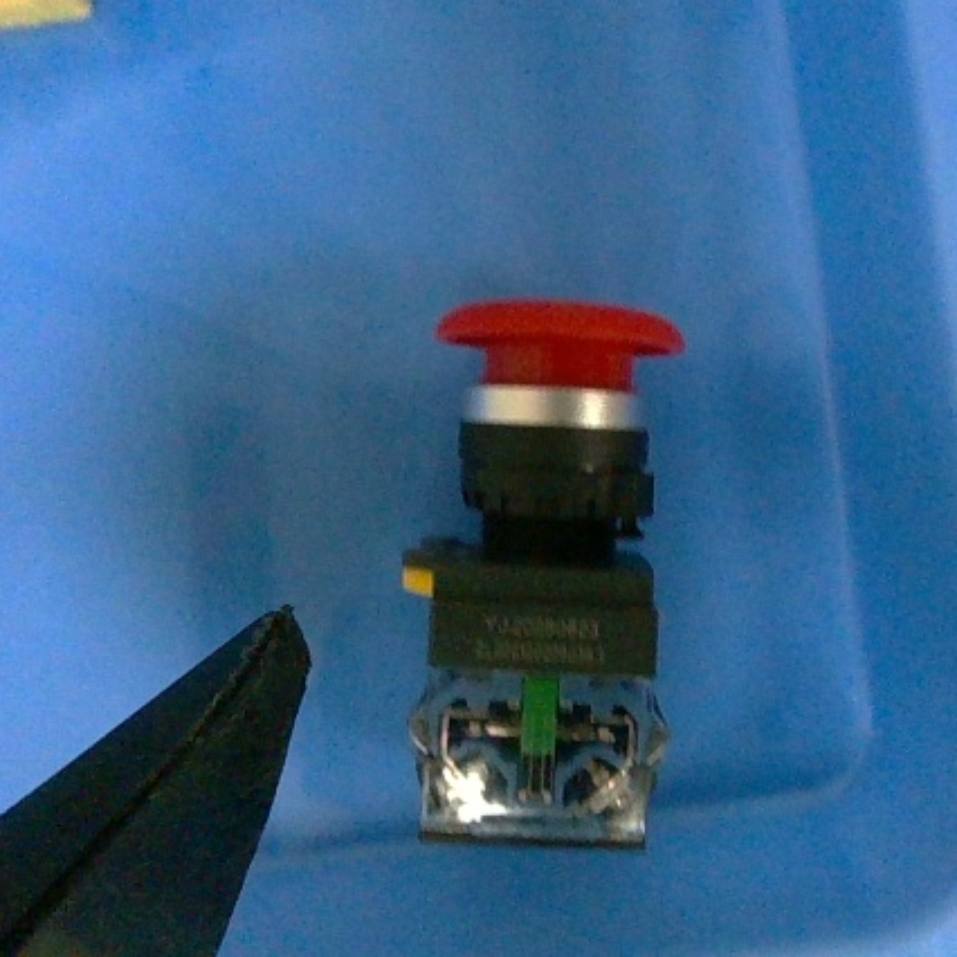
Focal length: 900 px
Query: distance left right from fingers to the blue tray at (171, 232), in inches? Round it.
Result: 3 inches to the left.
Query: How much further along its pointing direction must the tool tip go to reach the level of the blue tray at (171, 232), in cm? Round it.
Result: Approximately 8 centimetres.
